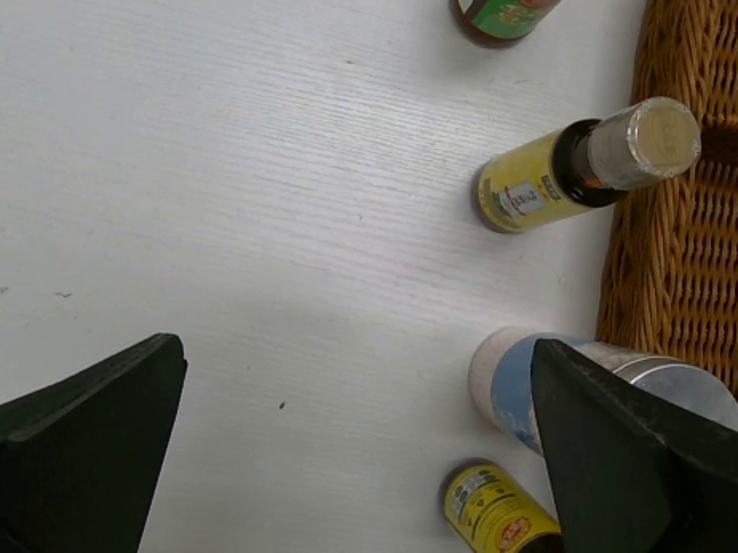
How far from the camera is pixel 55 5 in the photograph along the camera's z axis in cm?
32.7

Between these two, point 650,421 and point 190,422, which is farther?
point 190,422

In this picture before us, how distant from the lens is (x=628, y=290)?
1.103 feet

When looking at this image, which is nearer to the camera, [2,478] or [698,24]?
[2,478]

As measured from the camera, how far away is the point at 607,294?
358mm

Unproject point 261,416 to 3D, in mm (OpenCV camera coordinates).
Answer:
(-58, 75, 339)

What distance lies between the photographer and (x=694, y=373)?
21.3 centimetres

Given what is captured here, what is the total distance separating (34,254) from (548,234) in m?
0.28

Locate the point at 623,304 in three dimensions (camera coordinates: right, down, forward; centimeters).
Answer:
(13.9, 1.5, 34.0)

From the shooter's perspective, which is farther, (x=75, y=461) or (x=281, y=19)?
(x=281, y=19)

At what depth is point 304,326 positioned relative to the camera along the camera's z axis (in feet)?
1.12

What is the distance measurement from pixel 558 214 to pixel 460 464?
154mm

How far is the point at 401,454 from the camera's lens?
34.9 cm

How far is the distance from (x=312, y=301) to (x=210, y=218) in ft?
0.23

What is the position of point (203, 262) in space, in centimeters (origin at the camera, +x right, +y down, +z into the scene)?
(-8.8, -0.7, 33.6)

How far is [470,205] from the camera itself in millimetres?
356

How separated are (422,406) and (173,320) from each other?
14.4 cm

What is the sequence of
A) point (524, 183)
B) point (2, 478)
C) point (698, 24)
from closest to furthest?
point (2, 478) → point (524, 183) → point (698, 24)

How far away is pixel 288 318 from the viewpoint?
1.120 ft

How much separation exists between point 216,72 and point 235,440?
198mm

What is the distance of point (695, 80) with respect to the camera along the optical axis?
309 millimetres

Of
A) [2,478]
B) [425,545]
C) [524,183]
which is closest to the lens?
[2,478]

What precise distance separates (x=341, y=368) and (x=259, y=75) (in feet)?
0.54
